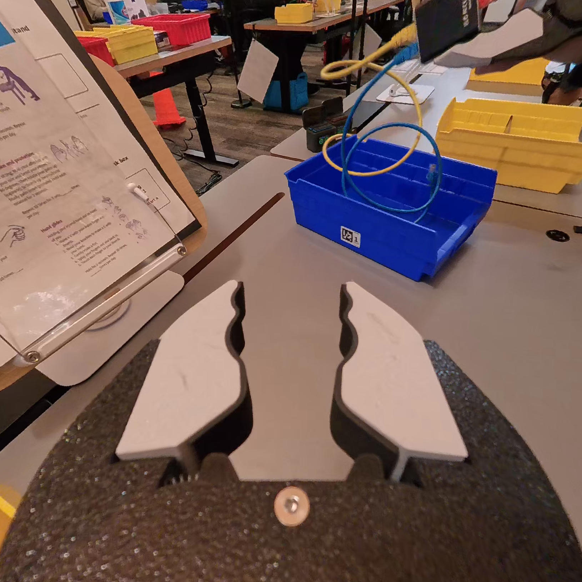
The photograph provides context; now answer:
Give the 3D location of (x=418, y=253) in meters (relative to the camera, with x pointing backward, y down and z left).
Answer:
(-0.417, -0.053, -0.185)

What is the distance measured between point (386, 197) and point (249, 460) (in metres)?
0.56

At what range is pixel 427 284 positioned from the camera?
0.45 metres

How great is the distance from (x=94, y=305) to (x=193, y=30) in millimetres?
2140

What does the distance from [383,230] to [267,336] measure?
235 millimetres

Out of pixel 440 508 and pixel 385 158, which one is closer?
pixel 440 508

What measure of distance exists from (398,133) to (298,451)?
919 mm

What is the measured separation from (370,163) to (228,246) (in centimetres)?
34.2

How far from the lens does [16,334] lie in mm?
277

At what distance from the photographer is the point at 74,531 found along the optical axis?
0.05 meters

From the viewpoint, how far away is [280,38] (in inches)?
111.17

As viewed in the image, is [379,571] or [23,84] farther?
[23,84]

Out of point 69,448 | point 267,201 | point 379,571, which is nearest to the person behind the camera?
point 379,571

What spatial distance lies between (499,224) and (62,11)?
7033mm

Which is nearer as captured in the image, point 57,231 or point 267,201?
point 57,231

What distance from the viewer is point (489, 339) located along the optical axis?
1.244 ft

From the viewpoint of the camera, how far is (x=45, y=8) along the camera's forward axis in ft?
1.01

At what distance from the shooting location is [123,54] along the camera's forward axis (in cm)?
153.7

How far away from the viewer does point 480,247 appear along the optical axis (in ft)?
1.66

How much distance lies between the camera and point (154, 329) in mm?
429

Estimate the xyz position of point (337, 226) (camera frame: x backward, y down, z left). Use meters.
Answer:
(-0.505, -0.110, -0.081)

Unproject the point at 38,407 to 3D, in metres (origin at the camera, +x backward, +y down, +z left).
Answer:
(-0.366, 0.151, 0.324)

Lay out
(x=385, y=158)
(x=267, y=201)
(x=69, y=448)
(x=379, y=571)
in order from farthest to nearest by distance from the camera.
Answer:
(x=267, y=201), (x=385, y=158), (x=69, y=448), (x=379, y=571)
